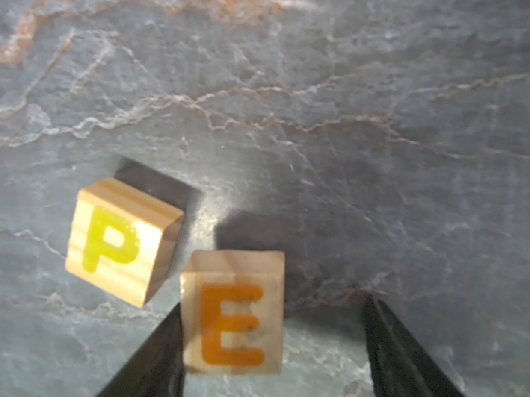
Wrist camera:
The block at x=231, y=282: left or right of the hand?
Left.
